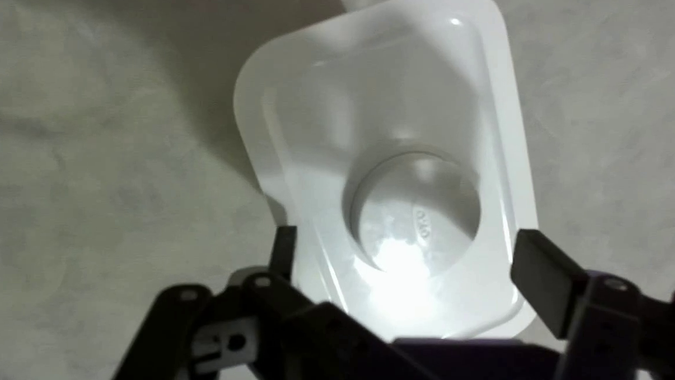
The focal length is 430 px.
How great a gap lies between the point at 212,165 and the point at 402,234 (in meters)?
0.20

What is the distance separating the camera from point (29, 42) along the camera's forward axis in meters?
0.27

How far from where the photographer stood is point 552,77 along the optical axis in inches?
13.77

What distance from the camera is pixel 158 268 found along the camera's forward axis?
0.33 m

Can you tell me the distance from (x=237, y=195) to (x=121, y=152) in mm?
85

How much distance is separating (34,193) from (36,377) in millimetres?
153

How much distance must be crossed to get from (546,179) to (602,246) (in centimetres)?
10.0

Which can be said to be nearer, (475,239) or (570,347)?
(570,347)

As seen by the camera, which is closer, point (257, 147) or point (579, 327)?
point (579, 327)

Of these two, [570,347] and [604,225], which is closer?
[570,347]

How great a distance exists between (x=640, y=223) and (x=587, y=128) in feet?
0.39

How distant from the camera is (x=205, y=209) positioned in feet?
1.06

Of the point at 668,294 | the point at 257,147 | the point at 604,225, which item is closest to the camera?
the point at 257,147

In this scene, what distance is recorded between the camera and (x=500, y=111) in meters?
0.17

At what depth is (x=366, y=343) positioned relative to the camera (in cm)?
8.6

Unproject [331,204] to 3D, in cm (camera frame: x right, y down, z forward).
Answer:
(-0.3, 0.6, 16.7)

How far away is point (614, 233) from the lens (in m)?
0.41

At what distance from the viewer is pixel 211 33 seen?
28.8 cm

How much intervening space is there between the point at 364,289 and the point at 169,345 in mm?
97

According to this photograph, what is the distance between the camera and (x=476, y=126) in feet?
0.56

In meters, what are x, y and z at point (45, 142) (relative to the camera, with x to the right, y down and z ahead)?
(-0.197, -0.032, 0.286)

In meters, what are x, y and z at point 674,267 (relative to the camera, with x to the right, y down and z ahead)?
(0.340, 0.079, 0.436)

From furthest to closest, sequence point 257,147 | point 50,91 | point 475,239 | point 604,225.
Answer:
point 604,225 → point 50,91 → point 475,239 → point 257,147
